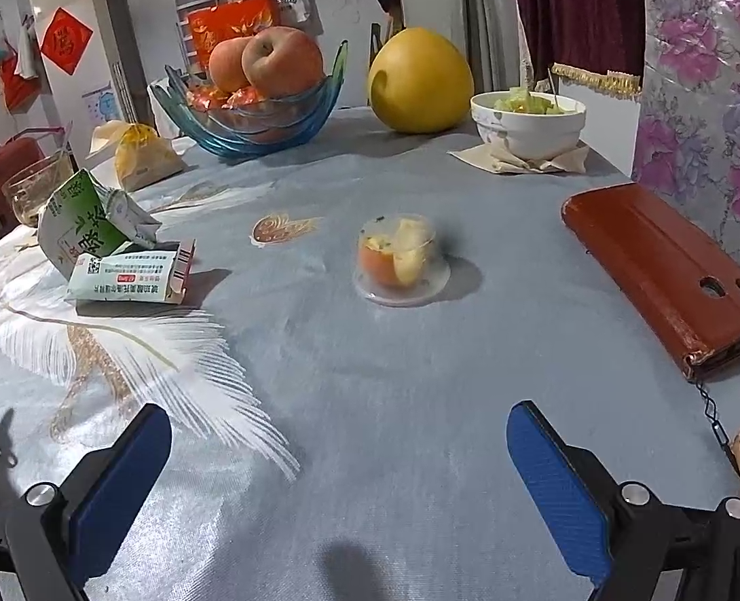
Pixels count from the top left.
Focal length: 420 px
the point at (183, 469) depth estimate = 0.150 m.
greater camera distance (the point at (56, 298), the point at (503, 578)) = The point at (56, 298).
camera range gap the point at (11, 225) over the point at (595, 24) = 0.730 m.
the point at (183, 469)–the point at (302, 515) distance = 0.056 m.
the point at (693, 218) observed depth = 0.381 m.
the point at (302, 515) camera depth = 0.133 m.
